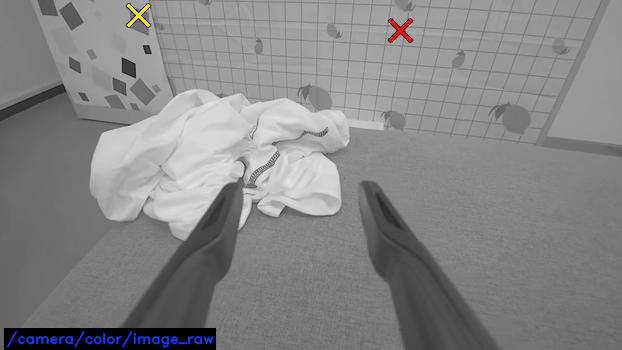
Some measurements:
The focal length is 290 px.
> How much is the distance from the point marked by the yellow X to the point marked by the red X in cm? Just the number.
83.4
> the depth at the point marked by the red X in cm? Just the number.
80.9
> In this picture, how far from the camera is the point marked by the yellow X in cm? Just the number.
90.4
